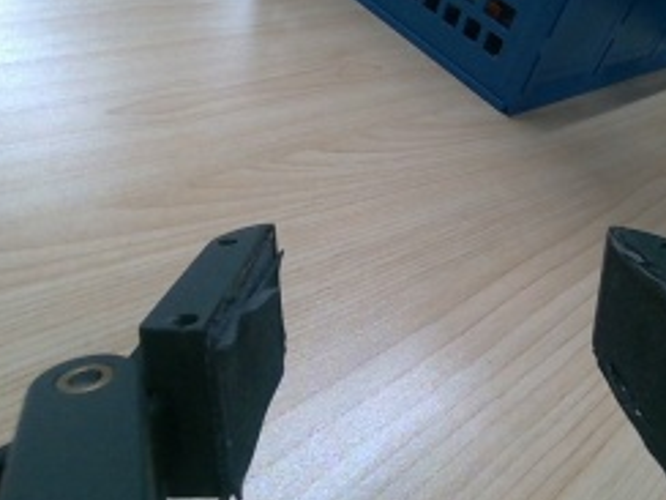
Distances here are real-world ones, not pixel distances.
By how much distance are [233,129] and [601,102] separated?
257 mm

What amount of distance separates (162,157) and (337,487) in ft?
0.507

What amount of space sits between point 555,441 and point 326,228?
0.396 feet

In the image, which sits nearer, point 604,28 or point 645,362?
point 645,362

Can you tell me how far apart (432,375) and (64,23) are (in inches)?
9.85

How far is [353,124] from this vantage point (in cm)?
30.4

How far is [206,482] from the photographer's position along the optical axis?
80 millimetres

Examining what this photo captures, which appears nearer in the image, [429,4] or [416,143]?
[416,143]

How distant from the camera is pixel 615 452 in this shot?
0.640 feet

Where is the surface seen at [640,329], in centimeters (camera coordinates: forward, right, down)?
(8.9, 4.9, 1.3)

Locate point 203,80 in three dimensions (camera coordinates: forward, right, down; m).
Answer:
(0.302, -0.062, -0.082)

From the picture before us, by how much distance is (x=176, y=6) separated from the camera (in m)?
0.347

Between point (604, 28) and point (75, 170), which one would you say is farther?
point (604, 28)

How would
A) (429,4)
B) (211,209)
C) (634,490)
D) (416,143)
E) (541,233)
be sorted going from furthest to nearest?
(429,4), (416,143), (541,233), (211,209), (634,490)

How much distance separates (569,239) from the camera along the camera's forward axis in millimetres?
275

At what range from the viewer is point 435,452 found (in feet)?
0.603

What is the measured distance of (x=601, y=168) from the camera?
1.077ft

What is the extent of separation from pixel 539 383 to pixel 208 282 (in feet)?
0.529

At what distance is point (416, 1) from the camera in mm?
373

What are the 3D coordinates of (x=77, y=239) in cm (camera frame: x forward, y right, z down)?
(21.8, -8.8, -0.3)

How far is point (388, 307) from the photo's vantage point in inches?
8.77

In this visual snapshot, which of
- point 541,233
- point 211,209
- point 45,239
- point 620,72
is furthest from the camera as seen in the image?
point 620,72

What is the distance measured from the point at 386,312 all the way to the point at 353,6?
0.258m
